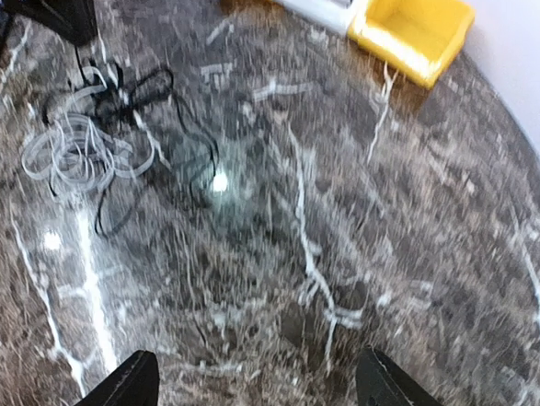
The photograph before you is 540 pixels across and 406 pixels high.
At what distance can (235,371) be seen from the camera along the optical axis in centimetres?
21.7

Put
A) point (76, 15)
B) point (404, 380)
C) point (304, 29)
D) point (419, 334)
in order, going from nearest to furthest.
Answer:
1. point (404, 380)
2. point (76, 15)
3. point (419, 334)
4. point (304, 29)

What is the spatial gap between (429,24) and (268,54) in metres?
0.275

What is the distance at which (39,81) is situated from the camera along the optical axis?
0.317 meters

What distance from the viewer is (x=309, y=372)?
0.220 metres

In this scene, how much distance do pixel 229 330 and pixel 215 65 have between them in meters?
0.278

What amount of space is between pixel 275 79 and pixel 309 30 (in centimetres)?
11.0

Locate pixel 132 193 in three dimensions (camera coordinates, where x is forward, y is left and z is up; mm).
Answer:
(266, 123, 9)

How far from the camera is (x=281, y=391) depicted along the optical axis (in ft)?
0.698

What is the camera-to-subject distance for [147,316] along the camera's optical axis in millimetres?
227

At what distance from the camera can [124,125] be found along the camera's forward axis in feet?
0.967

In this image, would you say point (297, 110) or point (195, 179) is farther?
point (297, 110)

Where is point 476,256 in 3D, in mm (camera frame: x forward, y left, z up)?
(268, -208, -52)

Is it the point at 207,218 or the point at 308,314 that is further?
the point at 207,218

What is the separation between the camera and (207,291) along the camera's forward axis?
23.9 cm

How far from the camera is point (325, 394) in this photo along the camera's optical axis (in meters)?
0.214

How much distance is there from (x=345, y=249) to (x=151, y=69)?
11.36 inches

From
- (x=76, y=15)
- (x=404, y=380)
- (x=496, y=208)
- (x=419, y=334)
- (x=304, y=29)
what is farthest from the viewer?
(x=304, y=29)

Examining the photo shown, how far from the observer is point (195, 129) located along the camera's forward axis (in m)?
0.298

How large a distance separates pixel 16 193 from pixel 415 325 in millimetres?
409

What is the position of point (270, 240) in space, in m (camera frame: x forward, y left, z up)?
(0.260, 0.000, -0.031)

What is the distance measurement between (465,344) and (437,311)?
0.152ft

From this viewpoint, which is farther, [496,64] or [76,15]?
[496,64]
